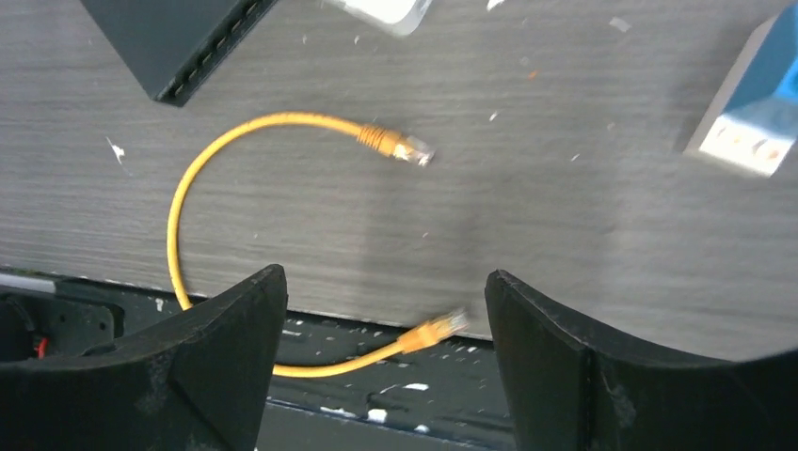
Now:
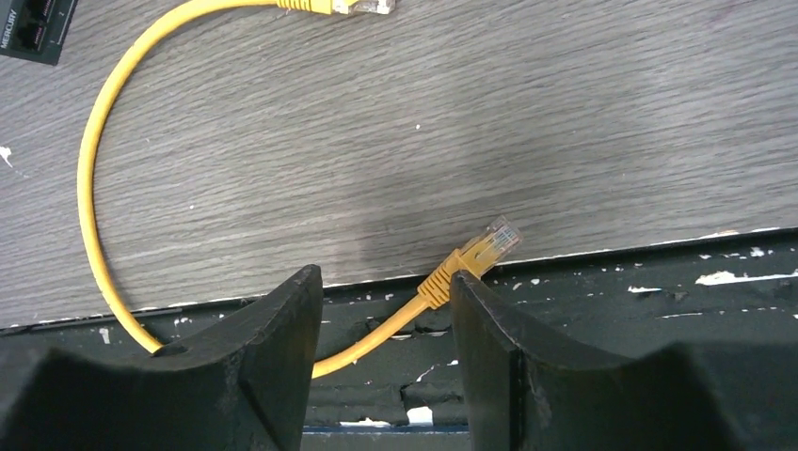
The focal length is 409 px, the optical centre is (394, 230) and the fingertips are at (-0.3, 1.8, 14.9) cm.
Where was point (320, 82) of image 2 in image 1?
[369, 186]
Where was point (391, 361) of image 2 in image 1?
[367, 375]
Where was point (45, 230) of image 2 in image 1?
[133, 216]
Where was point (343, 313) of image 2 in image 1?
[344, 336]
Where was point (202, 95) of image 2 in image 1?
[285, 165]
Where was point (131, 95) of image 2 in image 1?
[233, 148]
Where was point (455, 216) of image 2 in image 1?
[435, 296]
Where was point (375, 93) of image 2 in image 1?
[403, 205]
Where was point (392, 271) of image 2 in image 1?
[385, 318]
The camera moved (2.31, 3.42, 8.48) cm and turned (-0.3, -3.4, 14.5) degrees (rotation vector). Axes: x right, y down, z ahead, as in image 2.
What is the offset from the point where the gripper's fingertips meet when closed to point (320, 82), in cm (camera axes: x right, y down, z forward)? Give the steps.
Match in image 1: (369, 186)
Lens distortion: small
Corrected for the turn = (369, 186) rotated by (0.3, 3.4, -14.5) degrees = (383, 189)
Disparity in y = 189 − 82 = 107 px
Pixels from centre = 189 − 230 = -41 px
Depth = (focal length × move down − pixels from centre × move ahead) ÷ disparity = (409 × 3.42 − (-41) × 8.48) ÷ 107 = (1398.78 − (-347.68)) ÷ 107 = 1746.46 ÷ 107 = 16.3 cm
Right of the camera = (x − centre x) × depth ÷ focal length = (320 − 394) × 16.3 ÷ 409 = -2.9 cm
Down from the camera = (y − centre y) × depth ÷ focal length = (82 − 230) × 16.3 ÷ 409 = -5.9 cm
From the fingertips = (right, down, depth) − fingertips = (-2.9, -5.9, 16.3) − (-0.3, 1.8, 14.9) = (-2.6, -7.7, 1.4) cm
Between the fingers? no
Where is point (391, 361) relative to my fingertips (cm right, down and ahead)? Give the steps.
Match in image 1: (367, 375)
Lens distortion: small
Corrected for the turn = (367, 375) rotated by (0.3, 3.4, -14.5) degrees = (428, 372)
Disparity in x = 428 − 391 = 37 px
Pixels from centre = 428 − 394 = 34 px
Depth = (focal length × move right − pixels from centre × move ahead) ÷ disparity = (409 × 2.31 − 34 × 8.48) ÷ 37 = (944.79 − 288.32) ÷ 37 = 656.47 ÷ 37 = 17.7 cm
Right of the camera = (x − centre x) × depth ÷ focal length = (391 − 394) × 17.7 ÷ 409 = -0.1 cm
Down from the camera = (y − centre y) × depth ÷ focal length = (361 − 230) × 17.7 ÷ 409 = 5.7 cm
From the fingertips = (right, down, depth) − fingertips = (-0.1, 5.7, 17.7) − (-0.3, 1.8, 14.9) = (0.2, 3.9, 2.8) cm
Between the fingers? no
